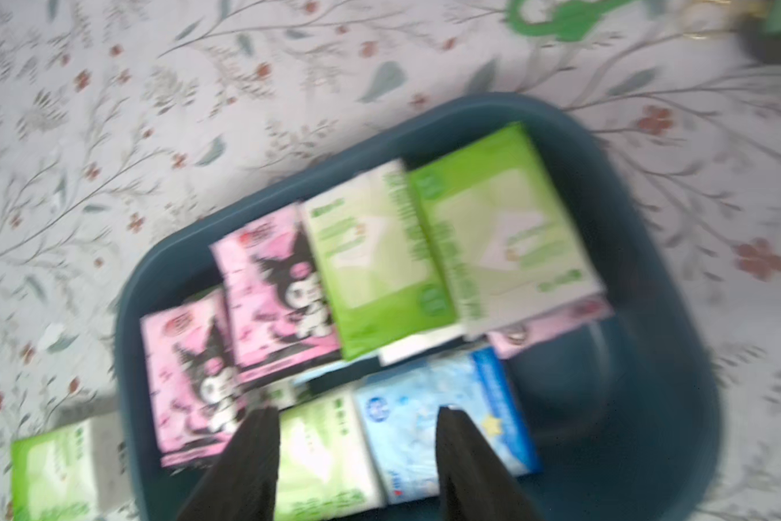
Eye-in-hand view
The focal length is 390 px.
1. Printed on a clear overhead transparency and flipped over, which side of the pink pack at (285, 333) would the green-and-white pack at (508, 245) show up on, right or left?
left
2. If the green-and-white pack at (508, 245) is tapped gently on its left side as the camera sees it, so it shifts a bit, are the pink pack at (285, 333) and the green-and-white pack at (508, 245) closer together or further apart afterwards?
further apart
